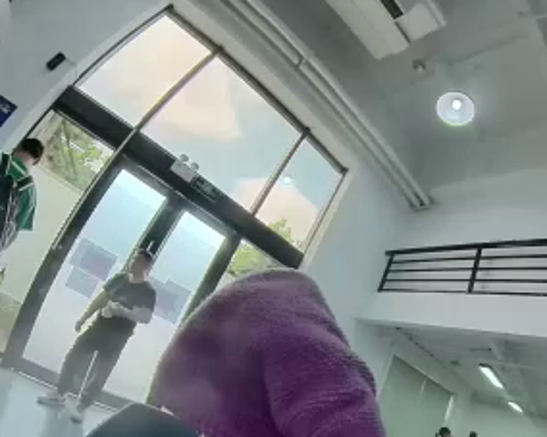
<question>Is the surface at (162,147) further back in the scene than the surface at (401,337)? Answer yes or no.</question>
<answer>No</answer>
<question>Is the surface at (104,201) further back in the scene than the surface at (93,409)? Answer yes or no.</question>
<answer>Yes</answer>
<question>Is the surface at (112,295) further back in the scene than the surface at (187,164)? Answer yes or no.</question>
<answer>No</answer>
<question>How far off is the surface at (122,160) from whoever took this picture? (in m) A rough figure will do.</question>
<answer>3.3</answer>
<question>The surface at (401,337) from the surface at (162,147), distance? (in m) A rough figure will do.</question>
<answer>4.6</answer>
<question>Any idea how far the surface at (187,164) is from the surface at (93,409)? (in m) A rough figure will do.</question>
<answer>2.8</answer>
